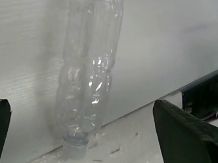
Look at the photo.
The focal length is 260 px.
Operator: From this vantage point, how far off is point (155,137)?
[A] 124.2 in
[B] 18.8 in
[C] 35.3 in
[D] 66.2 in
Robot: B
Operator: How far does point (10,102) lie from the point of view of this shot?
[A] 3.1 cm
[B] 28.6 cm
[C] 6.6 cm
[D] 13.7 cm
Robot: B
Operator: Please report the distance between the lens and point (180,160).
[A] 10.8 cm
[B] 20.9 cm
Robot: A
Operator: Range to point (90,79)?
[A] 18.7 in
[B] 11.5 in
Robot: B
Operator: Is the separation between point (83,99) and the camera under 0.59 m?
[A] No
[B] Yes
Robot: B
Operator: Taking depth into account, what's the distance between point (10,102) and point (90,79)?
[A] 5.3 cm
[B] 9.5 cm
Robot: B
